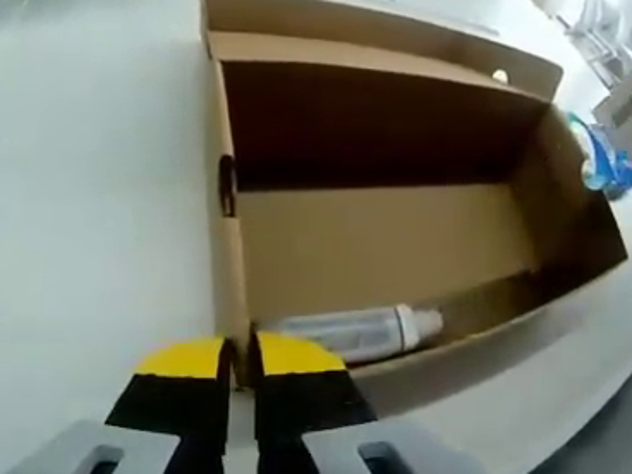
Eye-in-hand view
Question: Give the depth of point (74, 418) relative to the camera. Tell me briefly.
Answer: Along the camera's viewing axis, point (74, 418) is 14.8 cm out.

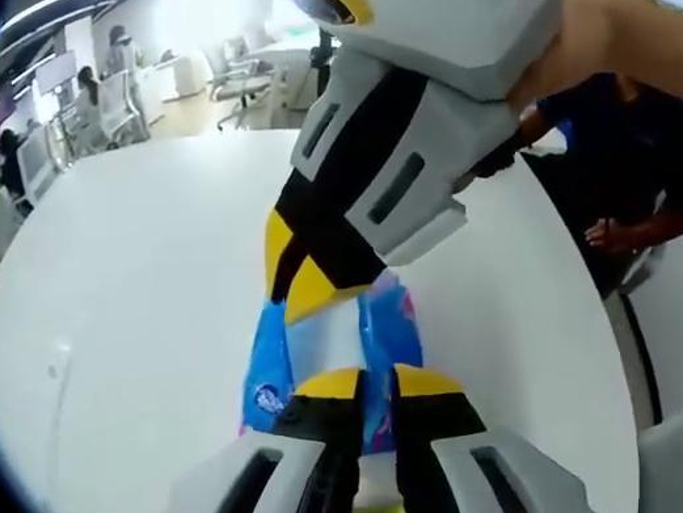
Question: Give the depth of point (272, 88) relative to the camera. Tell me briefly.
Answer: Along the camera's viewing axis, point (272, 88) is 204.4 cm out.

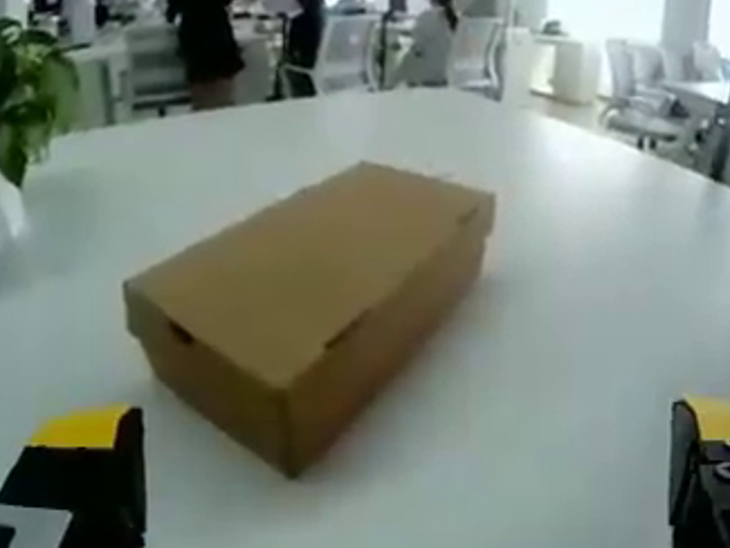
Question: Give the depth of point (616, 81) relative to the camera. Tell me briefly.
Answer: Along the camera's viewing axis, point (616, 81) is 266.1 cm out.

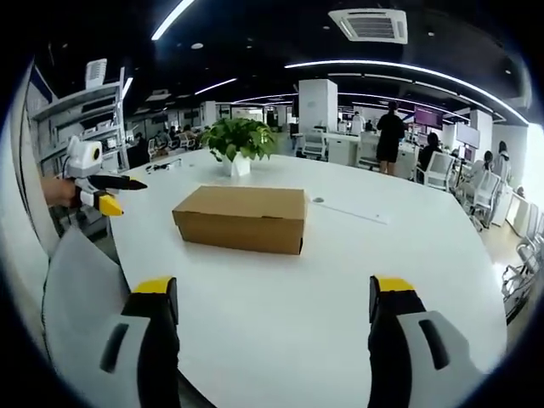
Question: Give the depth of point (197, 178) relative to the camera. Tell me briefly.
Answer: Along the camera's viewing axis, point (197, 178) is 87.7 cm out.

